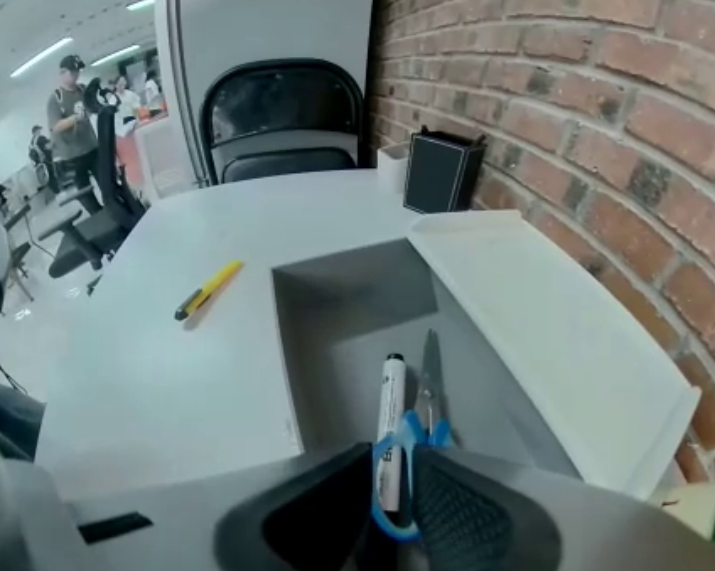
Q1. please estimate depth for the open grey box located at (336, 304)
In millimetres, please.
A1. about 229 mm

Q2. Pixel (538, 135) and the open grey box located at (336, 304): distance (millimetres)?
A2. about 340 mm

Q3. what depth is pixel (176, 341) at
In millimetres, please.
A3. about 221 mm

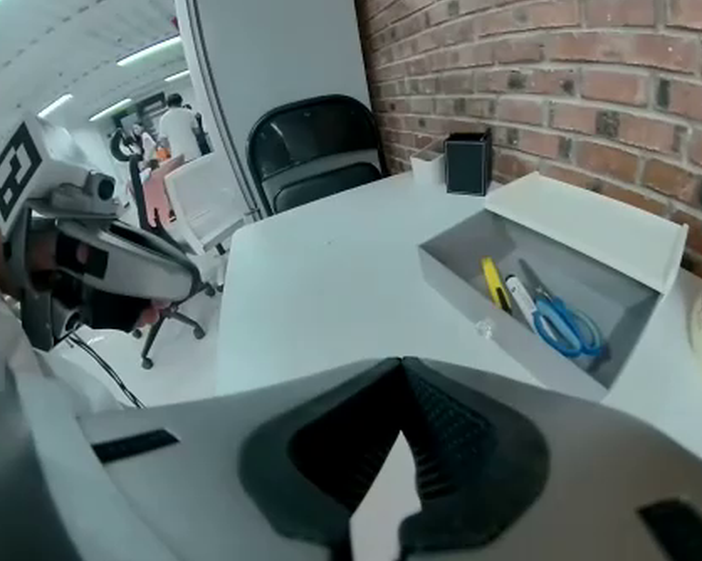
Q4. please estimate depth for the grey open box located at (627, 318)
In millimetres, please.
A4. about 172 mm

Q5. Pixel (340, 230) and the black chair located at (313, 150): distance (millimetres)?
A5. about 435 mm

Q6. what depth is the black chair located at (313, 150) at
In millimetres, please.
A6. about 758 mm

